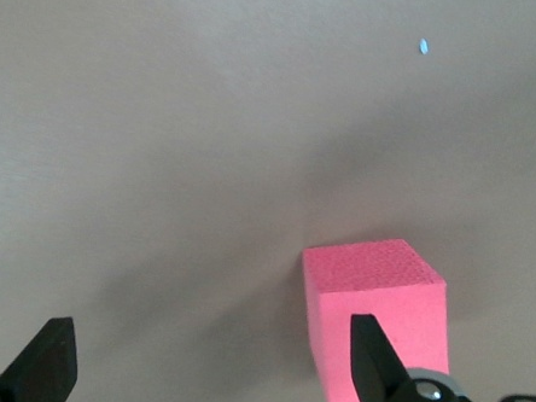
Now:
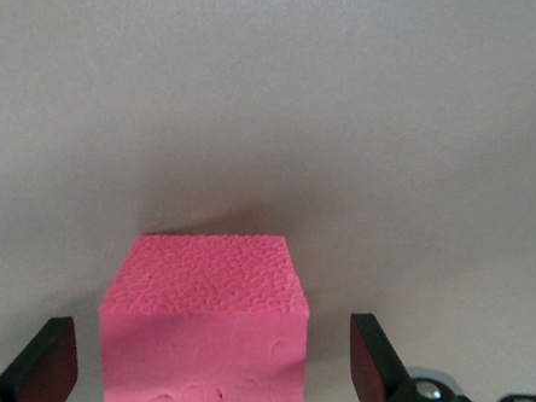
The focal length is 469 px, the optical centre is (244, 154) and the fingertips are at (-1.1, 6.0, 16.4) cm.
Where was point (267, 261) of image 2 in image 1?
[402, 255]
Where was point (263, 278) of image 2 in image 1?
[406, 266]
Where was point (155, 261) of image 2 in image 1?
[328, 263]
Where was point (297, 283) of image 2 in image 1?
[429, 267]
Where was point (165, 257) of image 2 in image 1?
[333, 260]
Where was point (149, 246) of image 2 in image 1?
[317, 255]
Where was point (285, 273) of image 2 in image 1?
[418, 262]
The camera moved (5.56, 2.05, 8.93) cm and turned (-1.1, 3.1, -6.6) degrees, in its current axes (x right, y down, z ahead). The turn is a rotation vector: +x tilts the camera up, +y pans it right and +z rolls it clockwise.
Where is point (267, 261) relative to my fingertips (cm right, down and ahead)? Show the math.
In image 1: (402, 255)
Lens distortion: small
With the camera's turn undone = (402, 255) rotated by (1.1, -3.1, 6.6) degrees = (362, 260)
Disparity in x = 362 - 267 = 95 px
Pixels from centre = 362 - 244 = 118 px
Depth = (focal length · move right - pixels from centre · move ahead) / disparity = (469 · 5.56 - 118 · 8.93) / 95 = (2607.64 - 1053.74) / 95 = 1553.9 / 95 = 16.4 cm
Right of the camera = (x - centre x) · depth / focal length = (267 - 244) · 16.4 / 469 = 0.8 cm
Down from the camera = (y - centre y) · depth / focal length = (261 - 154) · 16.4 / 469 = 3.7 cm
From the fingertips = (right, down, depth) - fingertips = (0.8, 3.7, 16.4) - (-1.1, 6.0, 16.4) = (1.9, -2.3, 0.0) cm
If I closed now, would that point be between the fingertips? no
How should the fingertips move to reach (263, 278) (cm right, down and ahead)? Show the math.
In image 1: (406, 266)
Lens distortion: small
With the camera's turn undone = (406, 266) rotated by (1.1, -3.1, 6.6) degrees = (364, 271)
Disparity in x = 364 - 263 = 101 px
Pixels from centre = 364 - 244 = 120 px
Depth = (focal length · move right - pixels from centre · move ahead) / disparity = (469 · 5.56 - 120 · 8.93) / 101 = (2607.64 - 1071.6) / 101 = 1536.04 / 101 = 15.2 cm
Right of the camera = (x - centre x) · depth / focal length = (263 - 244) · 15.2 / 469 = 0.6 cm
Down from the camera = (y - centre y) · depth / focal length = (278 - 154) · 15.2 / 469 = 4.0 cm
From the fingertips = (right, down, depth) - fingertips = (0.6, 4.0, 15.2) - (-1.1, 6.0, 16.4) = (1.7, -2.0, -1.2) cm
If I closed now, would that point be between the fingertips? no
